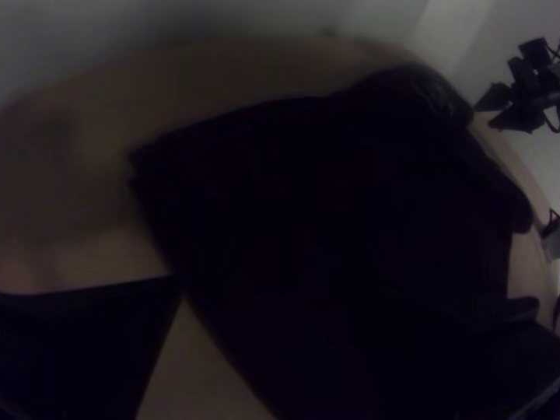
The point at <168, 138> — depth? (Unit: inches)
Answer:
About 9.2 inches.
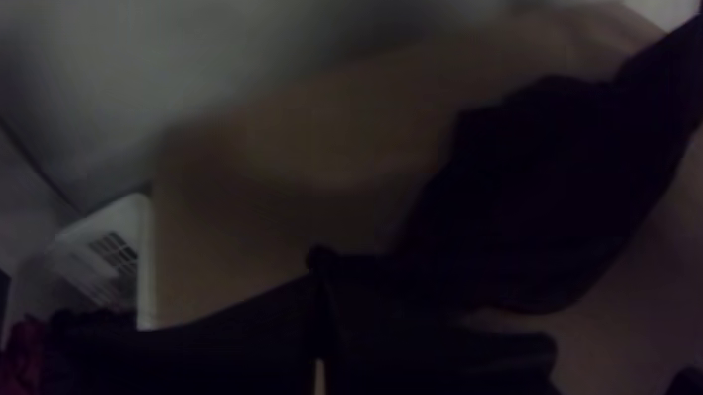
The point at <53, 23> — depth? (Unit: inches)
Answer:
About 15.4 inches.
